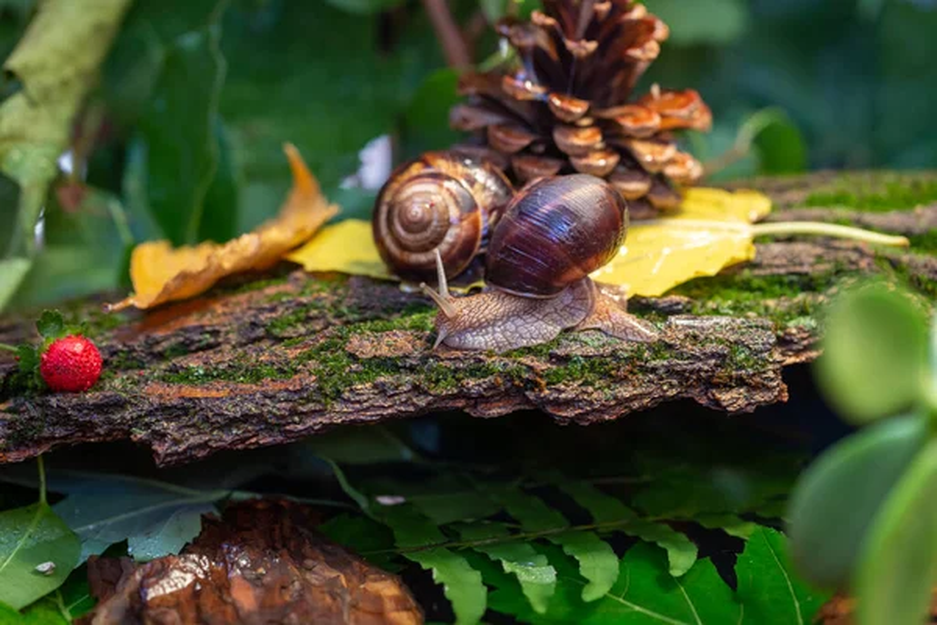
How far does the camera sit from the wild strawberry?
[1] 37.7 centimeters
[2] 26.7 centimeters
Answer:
2
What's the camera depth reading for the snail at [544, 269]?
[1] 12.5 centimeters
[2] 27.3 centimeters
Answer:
2
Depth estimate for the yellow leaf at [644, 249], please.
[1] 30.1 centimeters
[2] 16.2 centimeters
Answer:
1
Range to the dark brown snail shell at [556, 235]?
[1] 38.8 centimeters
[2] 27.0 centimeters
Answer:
2
